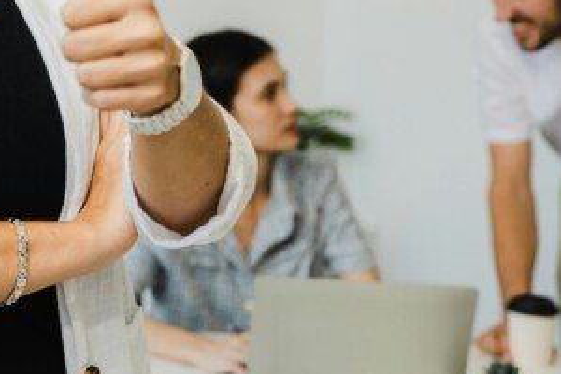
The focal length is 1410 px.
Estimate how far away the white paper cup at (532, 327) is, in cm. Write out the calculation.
Edge pixels: (528, 292), (528, 372)
Real size ≈ 14.6 cm
Size in pixels = 372 − 292 = 80 px
Depth = focal length × real size / size in pixels = 1410 × 14.6 / 80 = 257.3 cm
